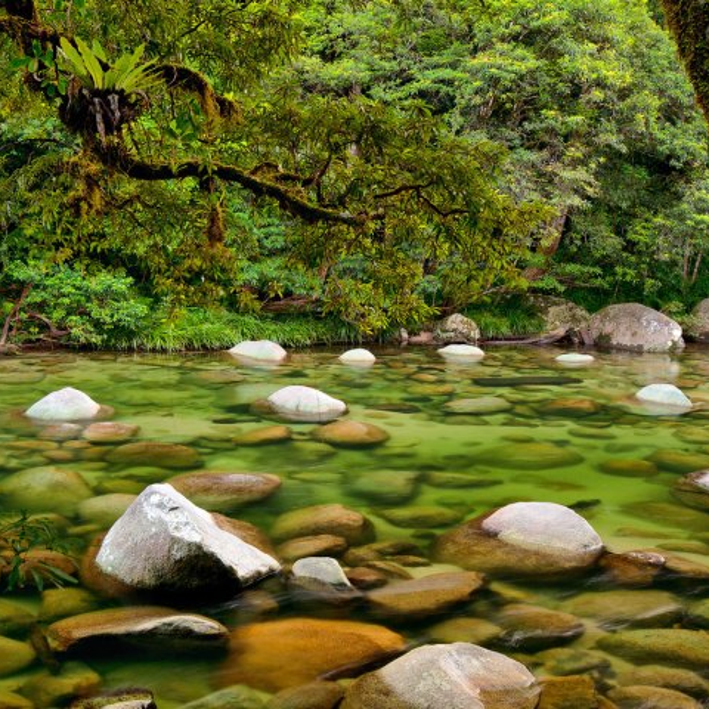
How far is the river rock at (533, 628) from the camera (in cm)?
286.7
